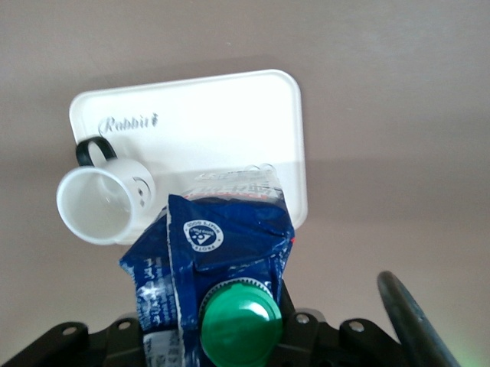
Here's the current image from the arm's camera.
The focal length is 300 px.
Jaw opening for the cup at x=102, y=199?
about 9.3 centimeters
